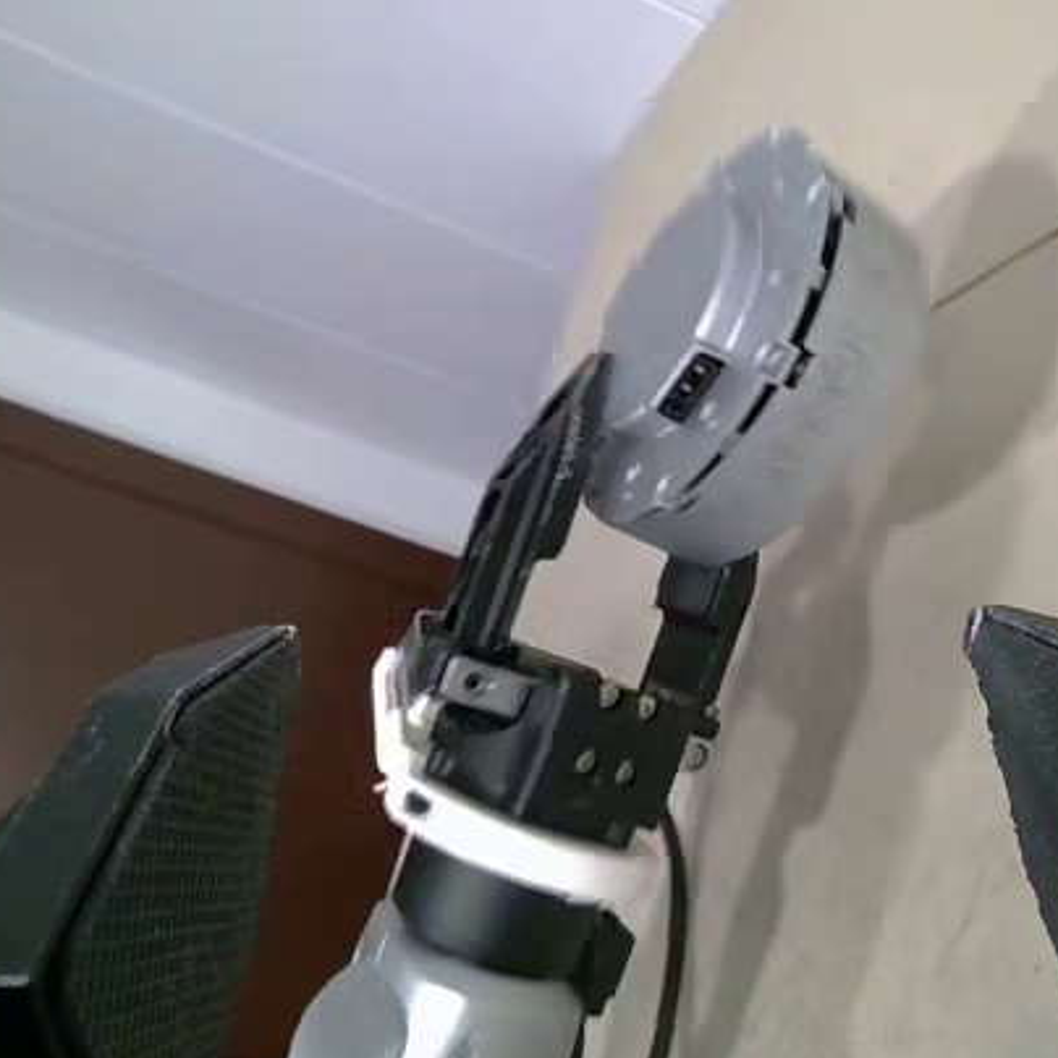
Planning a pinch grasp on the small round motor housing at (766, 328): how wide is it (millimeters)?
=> 80 mm
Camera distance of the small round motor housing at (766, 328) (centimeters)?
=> 18.0 cm
